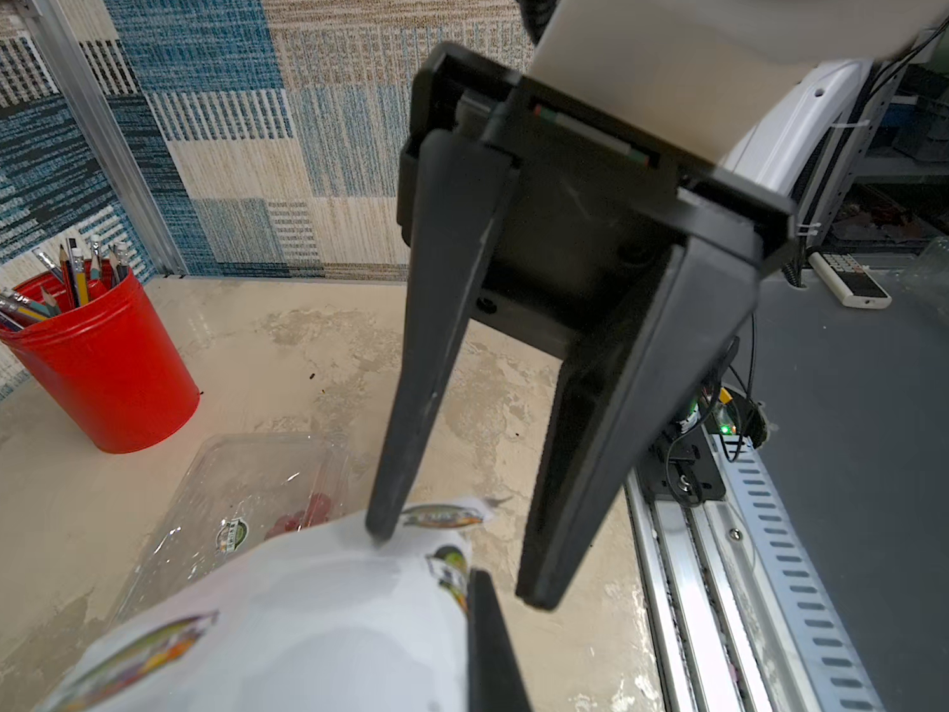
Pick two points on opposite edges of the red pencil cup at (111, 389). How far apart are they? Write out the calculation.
Actual size ≈ 15.0 cm
Endpoints: (68, 310), (143, 448)
Apparent size = √((143 − 68)² + (448 − 310)²) = 157 px
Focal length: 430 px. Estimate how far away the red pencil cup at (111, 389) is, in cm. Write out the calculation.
Depth = focal length × actual size ÷ apparent size = 430 × 15.0 ÷ 157 = 41.1 cm
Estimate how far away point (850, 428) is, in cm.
42.9
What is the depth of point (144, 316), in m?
0.413
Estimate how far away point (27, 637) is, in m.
0.316
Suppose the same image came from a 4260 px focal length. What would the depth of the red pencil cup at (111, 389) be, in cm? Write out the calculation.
Depth = focal length × actual size ÷ apparent size = 4260 × 15.0 ÷ 157 = 407.0 cm
